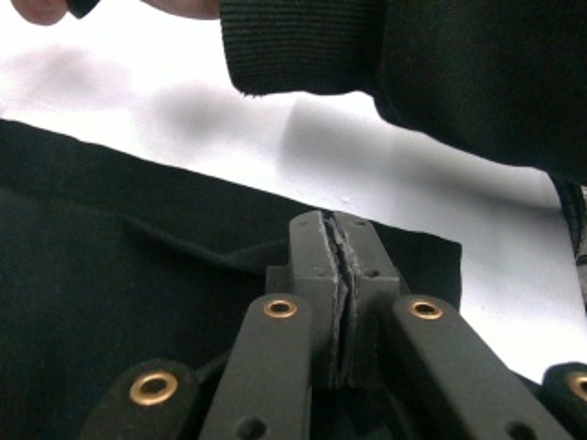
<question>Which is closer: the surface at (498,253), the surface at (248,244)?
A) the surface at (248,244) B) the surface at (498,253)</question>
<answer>A</answer>
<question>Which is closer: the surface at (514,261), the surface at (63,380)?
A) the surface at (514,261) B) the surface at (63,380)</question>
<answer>B</answer>
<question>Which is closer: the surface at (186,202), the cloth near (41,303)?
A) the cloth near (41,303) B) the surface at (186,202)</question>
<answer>A</answer>
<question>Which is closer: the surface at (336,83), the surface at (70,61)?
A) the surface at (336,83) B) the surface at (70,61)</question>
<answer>A</answer>
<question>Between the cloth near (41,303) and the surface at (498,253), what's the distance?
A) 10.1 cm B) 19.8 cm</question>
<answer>B</answer>
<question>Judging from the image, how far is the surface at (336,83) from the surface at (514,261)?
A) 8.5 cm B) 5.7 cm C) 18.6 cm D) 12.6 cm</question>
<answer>D</answer>
